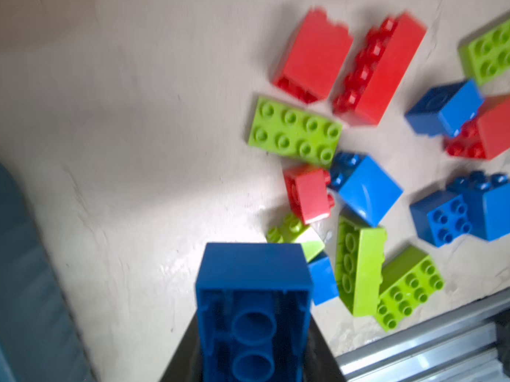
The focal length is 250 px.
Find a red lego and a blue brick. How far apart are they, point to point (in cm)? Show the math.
Red lego: pixel (394, 40), depth ≈ 15.8 cm
Blue brick: pixel (448, 106), depth ≈ 17.2 cm
Gap across the image ≈ 5.8 cm
Depth gap = 17.2 − 15.8 = 1.4 cm
Distance = √(gap across the image² + depth gap²) = √(5.8² + 1.4²) = 6.0 cm
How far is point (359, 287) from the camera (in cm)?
18.6
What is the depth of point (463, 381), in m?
0.25
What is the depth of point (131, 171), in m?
0.17
